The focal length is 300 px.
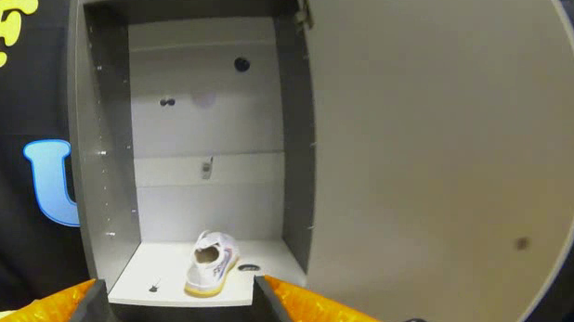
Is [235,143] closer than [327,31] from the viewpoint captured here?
No

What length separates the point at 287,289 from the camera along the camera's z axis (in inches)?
5.44

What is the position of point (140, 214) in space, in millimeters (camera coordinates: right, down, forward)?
(-334, 149, 641)

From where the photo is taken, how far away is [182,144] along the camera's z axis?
0.649 meters

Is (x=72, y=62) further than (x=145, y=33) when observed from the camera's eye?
No

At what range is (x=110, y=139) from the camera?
468 millimetres

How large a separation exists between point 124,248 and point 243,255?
25.3 centimetres

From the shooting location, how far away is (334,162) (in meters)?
0.421

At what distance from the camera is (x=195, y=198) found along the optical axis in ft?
2.199

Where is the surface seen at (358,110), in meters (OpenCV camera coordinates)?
(0.087, -0.065, 0.348)

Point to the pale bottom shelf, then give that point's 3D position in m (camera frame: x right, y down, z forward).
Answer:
(148,272), at (-0.246, 0.247, 0.496)

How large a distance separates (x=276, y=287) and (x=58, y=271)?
0.856 meters

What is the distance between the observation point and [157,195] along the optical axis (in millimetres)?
646

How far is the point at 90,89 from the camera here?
0.371 metres

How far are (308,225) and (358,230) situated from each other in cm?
19.1

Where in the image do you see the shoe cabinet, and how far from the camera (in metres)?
(101, 180), 0.413 metres

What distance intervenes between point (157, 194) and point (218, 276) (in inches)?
11.29

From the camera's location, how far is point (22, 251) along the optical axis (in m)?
0.593

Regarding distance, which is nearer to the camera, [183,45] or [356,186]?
[356,186]
